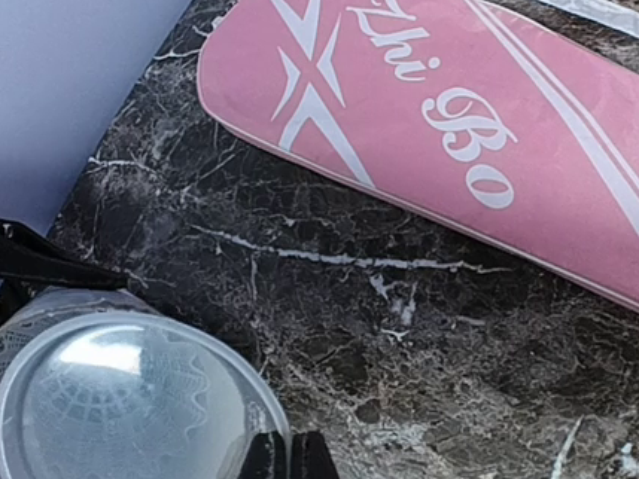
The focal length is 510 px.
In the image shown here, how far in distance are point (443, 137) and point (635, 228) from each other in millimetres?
144

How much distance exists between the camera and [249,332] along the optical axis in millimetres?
372

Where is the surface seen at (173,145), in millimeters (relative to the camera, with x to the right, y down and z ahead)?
(-154, -99, 516)

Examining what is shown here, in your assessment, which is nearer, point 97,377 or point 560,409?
point 97,377

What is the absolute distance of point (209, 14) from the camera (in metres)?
0.596

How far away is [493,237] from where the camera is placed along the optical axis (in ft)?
0.962

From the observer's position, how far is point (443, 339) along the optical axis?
0.296 m

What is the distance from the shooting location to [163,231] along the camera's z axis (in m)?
0.468

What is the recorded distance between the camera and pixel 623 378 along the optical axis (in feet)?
0.762

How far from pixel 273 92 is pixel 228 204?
0.365ft

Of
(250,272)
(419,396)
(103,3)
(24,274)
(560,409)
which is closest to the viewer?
(24,274)

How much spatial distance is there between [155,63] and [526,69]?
1.581 ft

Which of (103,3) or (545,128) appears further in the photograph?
(103,3)

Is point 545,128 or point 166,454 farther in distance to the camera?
point 545,128

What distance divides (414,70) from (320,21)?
0.132 metres

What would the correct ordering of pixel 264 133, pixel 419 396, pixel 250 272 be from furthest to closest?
pixel 264 133 → pixel 250 272 → pixel 419 396

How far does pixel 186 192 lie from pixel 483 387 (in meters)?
0.323

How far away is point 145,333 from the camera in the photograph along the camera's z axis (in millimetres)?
107

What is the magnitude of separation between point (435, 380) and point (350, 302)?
0.080 metres

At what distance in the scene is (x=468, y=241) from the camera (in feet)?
1.021

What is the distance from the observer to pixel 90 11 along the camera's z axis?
1.908 ft

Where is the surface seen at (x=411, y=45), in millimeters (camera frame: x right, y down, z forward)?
(76, -155, 388)

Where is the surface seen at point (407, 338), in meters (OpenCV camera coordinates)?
(0.054, 0.061, 0.307)
